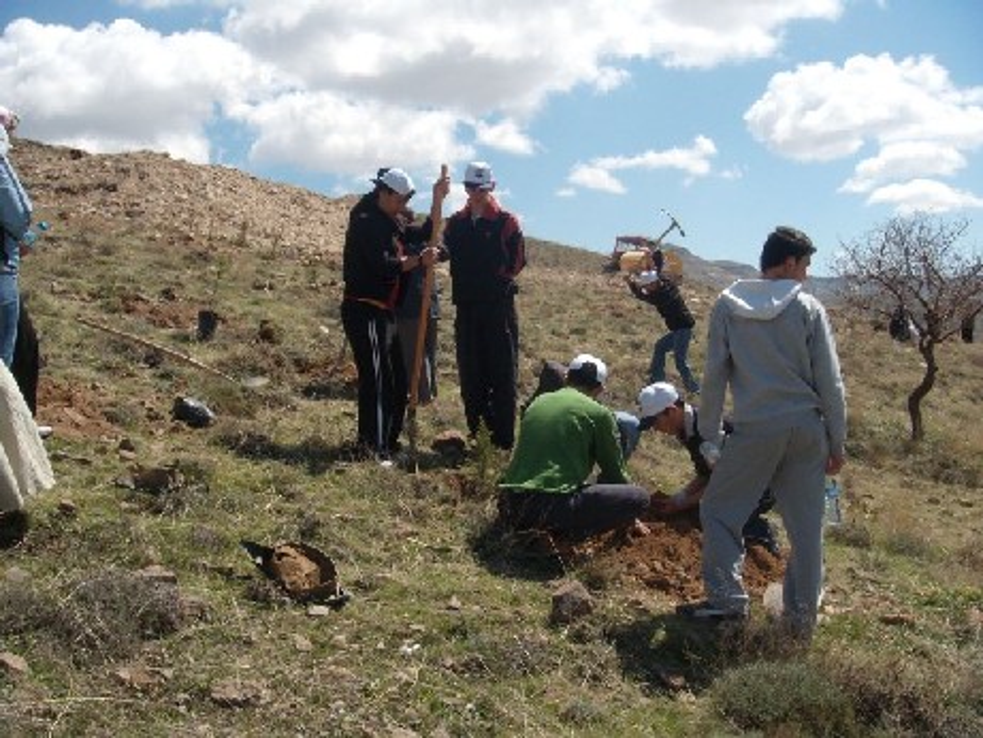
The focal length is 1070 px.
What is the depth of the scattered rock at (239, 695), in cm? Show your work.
Edge pixels: (209, 694), (270, 694)
True size ≈ 21.0 cm
Size in pixels = 270 − 209 = 61 px
Depth = focal length × true size ÷ size in pixels = 1070 × 21.0 ÷ 61 = 368.4 cm
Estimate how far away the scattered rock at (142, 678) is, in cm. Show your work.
Edge pixels: (112, 673), (171, 679)
True size ≈ 20.4 cm
Size in pixels = √((171 − 112)² + (679 − 673)²) = 59 px
Depth = focal length × true size ÷ size in pixels = 1070 × 20.4 ÷ 59 = 370.0 cm
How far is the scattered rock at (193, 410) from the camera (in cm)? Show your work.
Edge pixels: (172, 403), (213, 422)
True size ≈ 30.6 cm
Size in pixels = √((213 − 172)² + (422 − 403)²) = 45 px
Depth = focal length × true size ÷ size in pixels = 1070 × 30.6 ÷ 45 = 727.6 cm
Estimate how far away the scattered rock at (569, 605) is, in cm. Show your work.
Edge pixels: (550, 603), (594, 603)
True size ≈ 18.8 cm
Size in pixels = 594 − 550 = 44 px
Depth = focal length × true size ÷ size in pixels = 1070 × 18.8 ÷ 44 = 457.2 cm
